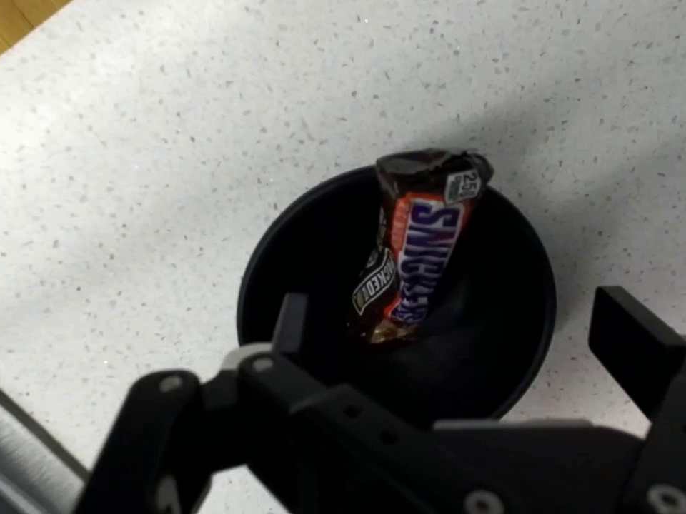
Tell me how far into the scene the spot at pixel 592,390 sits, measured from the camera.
approx. 286 millimetres
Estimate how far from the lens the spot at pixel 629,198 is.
approx. 253 millimetres
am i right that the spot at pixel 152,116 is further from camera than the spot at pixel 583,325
no
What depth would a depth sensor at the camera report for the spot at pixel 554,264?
approx. 261 millimetres
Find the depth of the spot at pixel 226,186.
approx. 240 millimetres
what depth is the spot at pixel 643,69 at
approx. 234 millimetres
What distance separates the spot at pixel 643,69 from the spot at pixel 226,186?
approx. 198 millimetres
